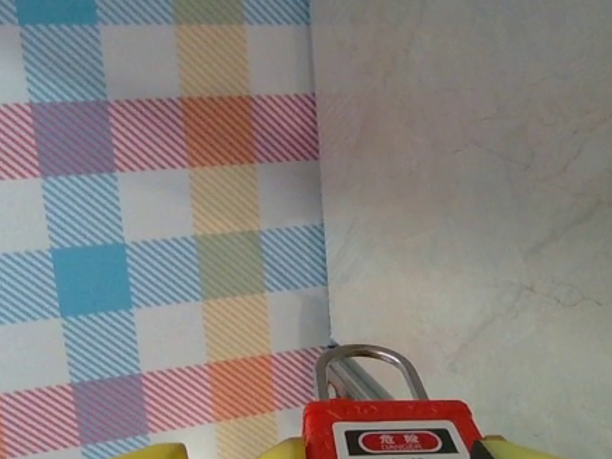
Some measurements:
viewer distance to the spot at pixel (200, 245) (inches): 28
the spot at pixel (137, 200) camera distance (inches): 27
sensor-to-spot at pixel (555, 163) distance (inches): 11
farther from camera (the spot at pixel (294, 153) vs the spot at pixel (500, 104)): spot at pixel (294, 153)
